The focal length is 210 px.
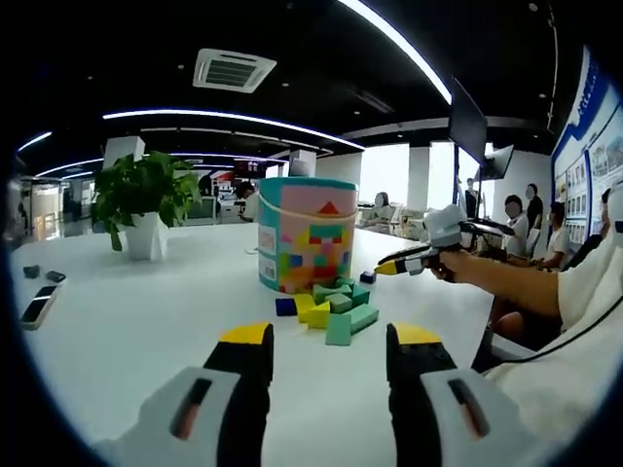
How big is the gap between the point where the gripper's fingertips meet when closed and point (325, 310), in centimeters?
13.8

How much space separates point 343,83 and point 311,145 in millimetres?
3314

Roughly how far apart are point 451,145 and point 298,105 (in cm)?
363.9

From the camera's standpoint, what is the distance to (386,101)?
3.116 m

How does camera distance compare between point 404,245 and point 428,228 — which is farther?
point 404,245

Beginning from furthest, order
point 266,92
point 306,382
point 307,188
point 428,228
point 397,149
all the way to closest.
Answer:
point 397,149, point 266,92, point 428,228, point 307,188, point 306,382

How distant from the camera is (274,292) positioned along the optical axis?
353 mm

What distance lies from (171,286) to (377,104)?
4.207 metres

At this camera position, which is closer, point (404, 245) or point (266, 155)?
point (404, 245)

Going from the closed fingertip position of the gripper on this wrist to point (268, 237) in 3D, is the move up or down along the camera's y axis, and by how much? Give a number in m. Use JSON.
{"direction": "up", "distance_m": 0.048}

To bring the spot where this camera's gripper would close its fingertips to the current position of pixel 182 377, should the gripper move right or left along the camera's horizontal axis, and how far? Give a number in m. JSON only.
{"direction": "left", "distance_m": 0.051}

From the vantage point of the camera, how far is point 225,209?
2837mm

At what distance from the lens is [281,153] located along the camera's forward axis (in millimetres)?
6438

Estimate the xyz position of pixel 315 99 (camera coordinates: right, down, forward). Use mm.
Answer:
(-185, -2593, 3264)

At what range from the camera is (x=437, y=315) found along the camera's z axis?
0.286m

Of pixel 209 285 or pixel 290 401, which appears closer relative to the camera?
pixel 290 401

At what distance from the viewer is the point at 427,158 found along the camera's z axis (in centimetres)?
438.8

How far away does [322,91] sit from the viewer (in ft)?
9.720

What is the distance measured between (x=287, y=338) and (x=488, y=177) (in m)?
1.920

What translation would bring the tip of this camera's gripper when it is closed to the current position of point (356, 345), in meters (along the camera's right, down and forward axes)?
(0.041, 0.085, 0.101)

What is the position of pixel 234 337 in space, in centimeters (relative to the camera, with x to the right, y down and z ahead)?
(-4.6, 5.1, 8.8)

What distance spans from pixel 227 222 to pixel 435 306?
3.063 meters

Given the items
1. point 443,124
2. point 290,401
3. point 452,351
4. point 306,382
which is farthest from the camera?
point 443,124

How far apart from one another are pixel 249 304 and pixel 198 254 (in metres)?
0.326

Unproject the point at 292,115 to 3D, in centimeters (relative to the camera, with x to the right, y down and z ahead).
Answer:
(-73.8, -270.0, 396.1)

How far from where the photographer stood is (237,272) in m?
0.421

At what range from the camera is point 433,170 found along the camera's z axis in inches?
171.48
